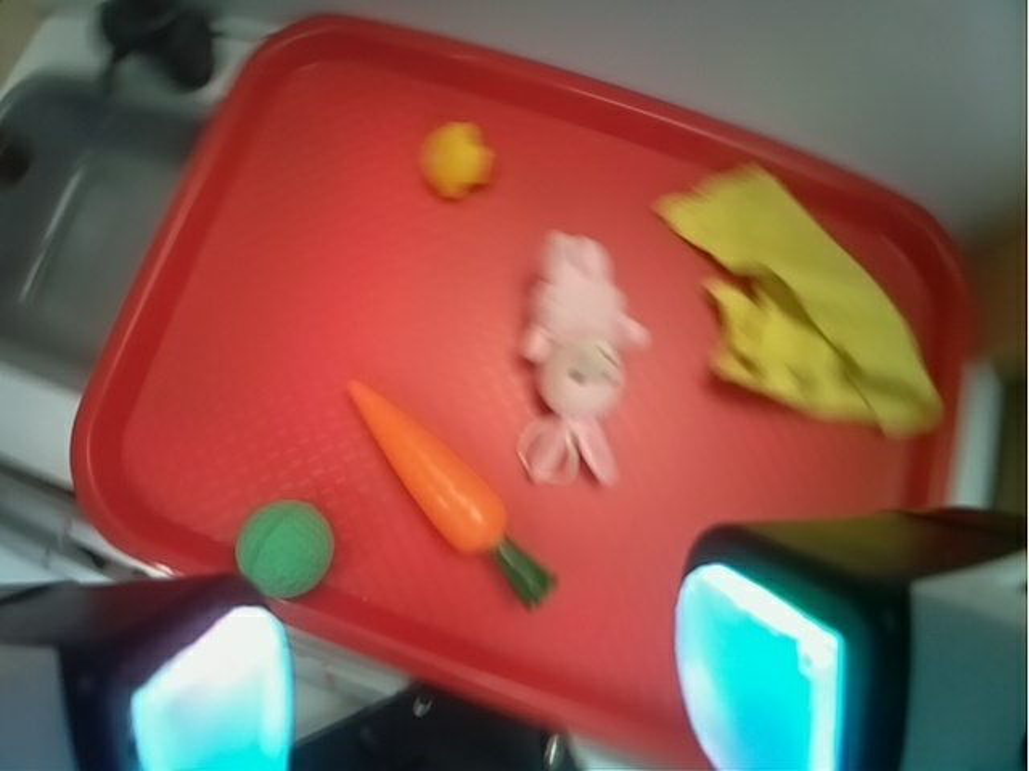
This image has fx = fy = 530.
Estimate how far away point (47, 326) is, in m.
0.262
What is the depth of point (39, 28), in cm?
28.6
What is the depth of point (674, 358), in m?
0.261
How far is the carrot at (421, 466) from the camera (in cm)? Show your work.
Physical size ≈ 12.5 cm
Edge pixels: (351, 396), (547, 593)
Size in pixels = √((547 − 351)² + (593 − 396)²) = 278 px
Distance = focal length × physical size / size in pixels = 530 × 12.5 / 278 = 23.8 cm
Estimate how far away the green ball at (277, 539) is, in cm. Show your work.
Physical size ≈ 3.9 cm
Edge pixels: (253, 516), (319, 581)
Size in pixels = √((319 − 253)² + (581 − 516)²) = 93 px
Distance = focal length × physical size / size in pixels = 530 × 3.9 / 93 = 22.2 cm
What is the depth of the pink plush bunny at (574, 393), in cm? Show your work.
Physical size ≈ 10.8 cm
Edge pixels: (555, 483), (605, 250)
Size in pixels = √((605 − 555)² + (483 − 250)²) = 238 px
Distance = focal length × physical size / size in pixels = 530 × 10.8 / 238 = 24.1 cm
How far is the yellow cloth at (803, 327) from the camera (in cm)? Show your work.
Physical size ≈ 13.9 cm
Edge pixels: (737, 169), (842, 420)
Size in pixels = √((842 − 737)² + (420 − 169)²) = 272 px
Distance = focal length × physical size / size in pixels = 530 × 13.9 / 272 = 27.1 cm
